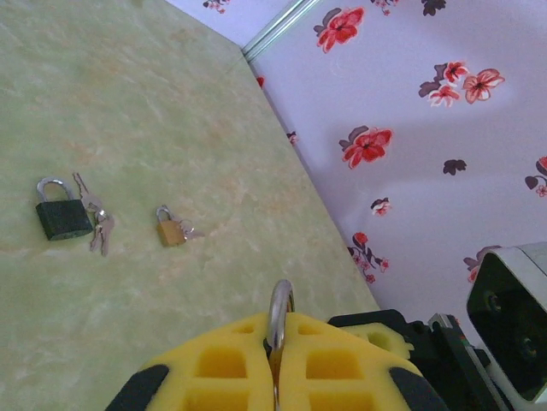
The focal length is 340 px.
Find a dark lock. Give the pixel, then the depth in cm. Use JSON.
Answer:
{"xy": [60, 218], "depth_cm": 24.8}

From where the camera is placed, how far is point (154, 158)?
1.251ft

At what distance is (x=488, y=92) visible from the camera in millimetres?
639

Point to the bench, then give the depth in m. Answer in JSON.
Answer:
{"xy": [128, 104], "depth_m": 0.394}

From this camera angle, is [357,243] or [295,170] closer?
[295,170]

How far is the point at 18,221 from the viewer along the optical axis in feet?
0.774

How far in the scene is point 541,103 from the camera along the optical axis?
0.604m

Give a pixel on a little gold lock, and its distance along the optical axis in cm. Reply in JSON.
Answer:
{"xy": [169, 231], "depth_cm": 33.4}

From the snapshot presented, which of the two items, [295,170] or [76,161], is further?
[295,170]

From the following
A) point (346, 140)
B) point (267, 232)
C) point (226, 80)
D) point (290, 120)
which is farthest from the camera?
point (290, 120)

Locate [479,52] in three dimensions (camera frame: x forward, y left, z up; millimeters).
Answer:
(641, -398, 294)

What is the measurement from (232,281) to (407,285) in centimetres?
49.2

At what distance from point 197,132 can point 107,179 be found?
192mm

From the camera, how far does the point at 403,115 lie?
2.333 feet

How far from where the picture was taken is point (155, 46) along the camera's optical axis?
0.505 metres

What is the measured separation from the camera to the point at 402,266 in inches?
28.75

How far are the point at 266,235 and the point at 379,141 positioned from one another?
1.288 feet

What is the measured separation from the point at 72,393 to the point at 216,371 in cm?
19.8

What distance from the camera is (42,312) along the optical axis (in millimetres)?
220

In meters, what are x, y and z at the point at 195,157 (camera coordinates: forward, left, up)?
(0.445, 0.104, 0.062)
